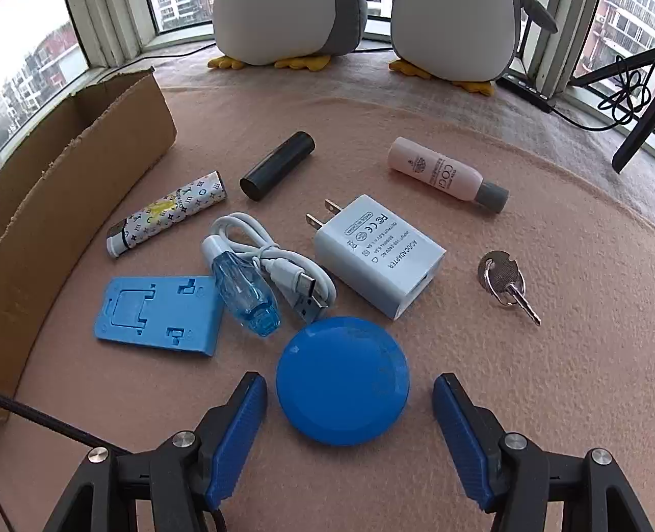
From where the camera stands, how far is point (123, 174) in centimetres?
17.8

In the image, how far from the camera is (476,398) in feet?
0.365

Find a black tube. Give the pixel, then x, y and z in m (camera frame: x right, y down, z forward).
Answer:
(279, 164), at (-0.028, -0.058, 0.173)

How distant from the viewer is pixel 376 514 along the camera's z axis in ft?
0.297

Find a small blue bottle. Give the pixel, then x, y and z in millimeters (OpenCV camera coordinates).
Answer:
(245, 294), at (-30, 10, 115)

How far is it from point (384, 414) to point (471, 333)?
0.056 m

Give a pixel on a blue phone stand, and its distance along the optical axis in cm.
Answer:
(159, 314), 13.4 cm

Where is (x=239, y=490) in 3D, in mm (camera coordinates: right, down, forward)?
(-37, 87, 98)

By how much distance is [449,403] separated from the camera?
0.300 ft

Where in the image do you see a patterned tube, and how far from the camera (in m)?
[169,212], 0.164 m

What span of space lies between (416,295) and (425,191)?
70 mm

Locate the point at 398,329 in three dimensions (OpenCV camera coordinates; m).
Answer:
(0.030, 0.027, 0.130)

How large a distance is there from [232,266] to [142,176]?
14.8cm

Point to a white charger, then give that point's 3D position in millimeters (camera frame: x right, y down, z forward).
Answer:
[378,253], at (20, -5, 124)

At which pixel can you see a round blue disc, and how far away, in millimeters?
(342, 380), 106 millimeters

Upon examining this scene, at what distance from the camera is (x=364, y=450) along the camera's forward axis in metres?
0.105

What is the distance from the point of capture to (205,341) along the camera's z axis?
0.410ft

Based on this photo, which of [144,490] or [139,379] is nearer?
[144,490]

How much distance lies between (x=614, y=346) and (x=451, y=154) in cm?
15.7

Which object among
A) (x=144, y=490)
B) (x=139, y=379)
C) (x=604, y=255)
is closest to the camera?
(x=144, y=490)

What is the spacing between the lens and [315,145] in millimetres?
199

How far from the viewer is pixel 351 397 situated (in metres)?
0.103

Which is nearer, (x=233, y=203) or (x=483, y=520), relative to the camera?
(x=483, y=520)
